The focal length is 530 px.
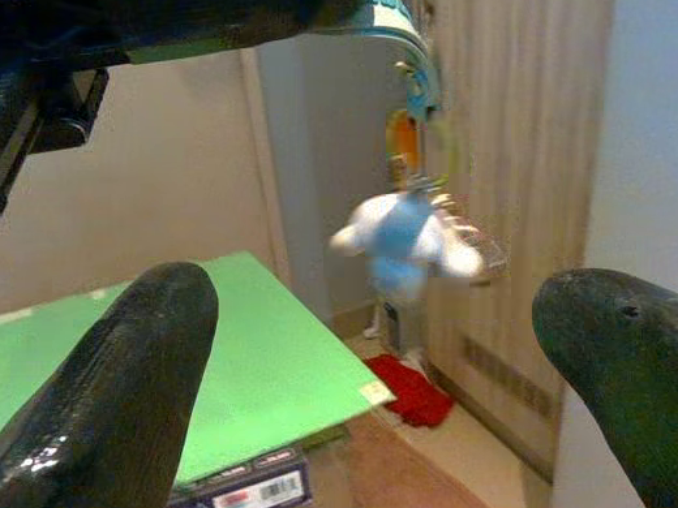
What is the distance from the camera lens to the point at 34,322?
28.60 inches

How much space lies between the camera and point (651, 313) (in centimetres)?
7.4

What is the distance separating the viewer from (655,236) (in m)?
0.50

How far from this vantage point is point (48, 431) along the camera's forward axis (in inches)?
2.26

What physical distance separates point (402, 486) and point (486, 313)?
0.37 meters

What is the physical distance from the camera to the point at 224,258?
0.81 metres

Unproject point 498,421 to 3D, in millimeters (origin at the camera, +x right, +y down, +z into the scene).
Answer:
(314, 331, 1028)

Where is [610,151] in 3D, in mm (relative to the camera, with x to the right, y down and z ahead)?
(268, -101, 512)

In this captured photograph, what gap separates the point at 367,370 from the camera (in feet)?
1.77

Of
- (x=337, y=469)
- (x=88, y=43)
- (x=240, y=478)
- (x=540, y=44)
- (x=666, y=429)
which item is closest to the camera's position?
(x=666, y=429)

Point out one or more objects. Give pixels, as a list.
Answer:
- keys [412,223]

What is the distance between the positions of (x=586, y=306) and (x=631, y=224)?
498 millimetres

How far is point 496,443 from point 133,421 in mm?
1117

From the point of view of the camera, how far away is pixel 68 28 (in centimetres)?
10.7

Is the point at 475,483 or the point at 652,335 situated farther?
the point at 475,483

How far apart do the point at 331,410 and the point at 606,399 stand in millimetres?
424

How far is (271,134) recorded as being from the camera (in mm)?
1140

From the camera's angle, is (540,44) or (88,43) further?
(540,44)
